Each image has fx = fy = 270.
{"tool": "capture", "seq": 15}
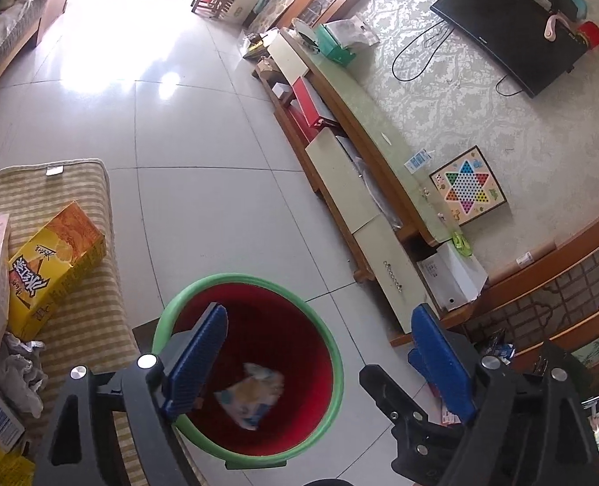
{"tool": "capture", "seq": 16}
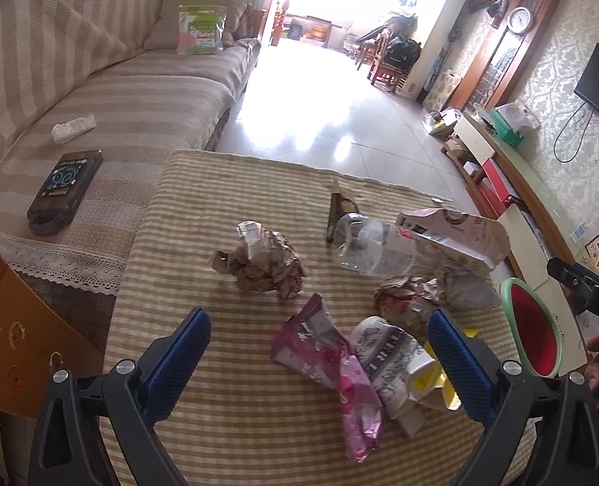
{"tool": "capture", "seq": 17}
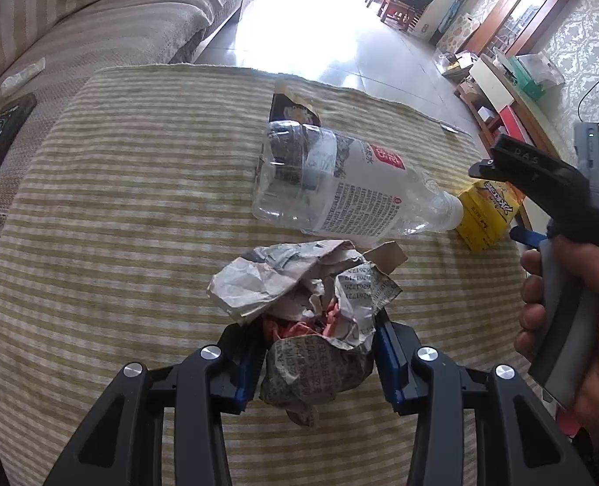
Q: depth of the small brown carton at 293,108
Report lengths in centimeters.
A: 19
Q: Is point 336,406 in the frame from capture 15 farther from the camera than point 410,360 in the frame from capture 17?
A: Yes
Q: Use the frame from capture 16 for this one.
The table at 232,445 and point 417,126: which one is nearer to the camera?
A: table at 232,445
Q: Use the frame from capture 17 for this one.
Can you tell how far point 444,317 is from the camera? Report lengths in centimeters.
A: 19
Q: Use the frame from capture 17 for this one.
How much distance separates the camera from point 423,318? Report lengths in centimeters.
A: 18
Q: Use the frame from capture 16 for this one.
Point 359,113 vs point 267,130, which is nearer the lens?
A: point 267,130
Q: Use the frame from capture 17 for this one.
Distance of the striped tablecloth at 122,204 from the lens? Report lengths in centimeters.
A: 16
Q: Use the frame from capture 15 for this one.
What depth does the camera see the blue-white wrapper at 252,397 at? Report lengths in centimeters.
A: 35
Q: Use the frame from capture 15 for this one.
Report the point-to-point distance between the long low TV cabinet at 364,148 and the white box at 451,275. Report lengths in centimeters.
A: 61
